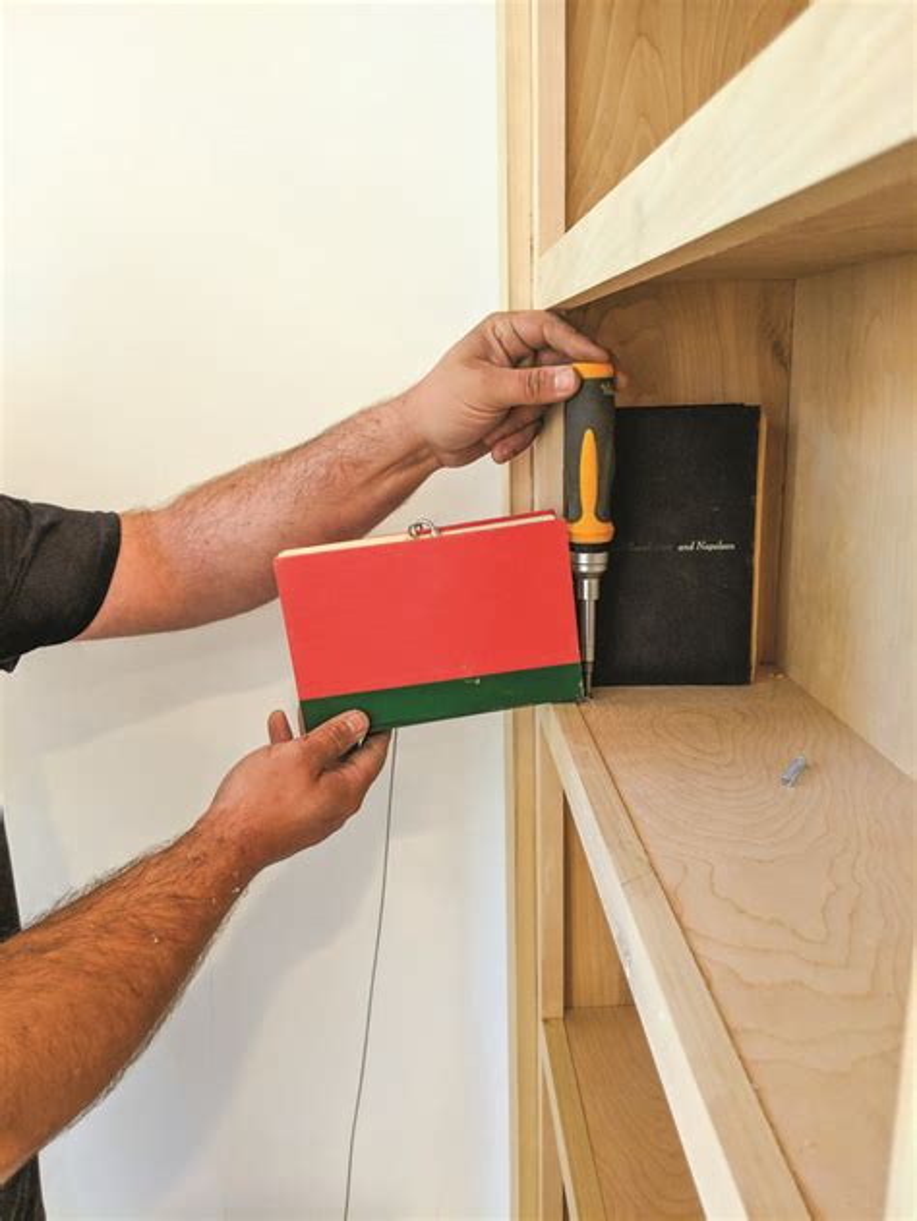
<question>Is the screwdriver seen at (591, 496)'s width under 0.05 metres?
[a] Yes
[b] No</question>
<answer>[a] Yes</answer>
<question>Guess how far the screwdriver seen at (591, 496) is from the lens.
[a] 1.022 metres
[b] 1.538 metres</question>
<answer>[a] 1.022 metres</answer>
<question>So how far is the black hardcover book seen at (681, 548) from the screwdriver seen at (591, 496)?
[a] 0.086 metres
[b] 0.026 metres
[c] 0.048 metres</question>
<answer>[a] 0.086 metres</answer>
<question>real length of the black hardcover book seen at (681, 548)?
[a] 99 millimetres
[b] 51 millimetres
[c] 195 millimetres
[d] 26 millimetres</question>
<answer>[c] 195 millimetres</answer>
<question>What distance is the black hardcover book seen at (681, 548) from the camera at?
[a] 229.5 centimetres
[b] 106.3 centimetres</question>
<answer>[b] 106.3 centimetres</answer>
